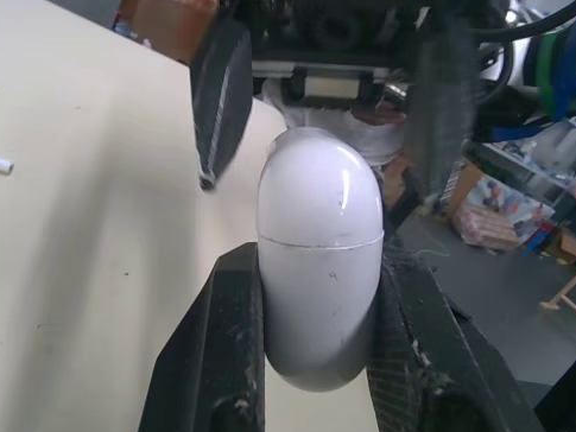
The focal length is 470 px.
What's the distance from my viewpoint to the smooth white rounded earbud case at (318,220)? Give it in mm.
71 millimeters
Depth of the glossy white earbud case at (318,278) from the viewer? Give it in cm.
7.2 centimeters
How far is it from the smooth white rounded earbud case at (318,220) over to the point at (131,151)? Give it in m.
0.292 meters
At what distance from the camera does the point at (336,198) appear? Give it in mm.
72 millimeters
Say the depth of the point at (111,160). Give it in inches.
12.2 inches
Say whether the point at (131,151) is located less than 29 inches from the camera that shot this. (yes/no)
Yes
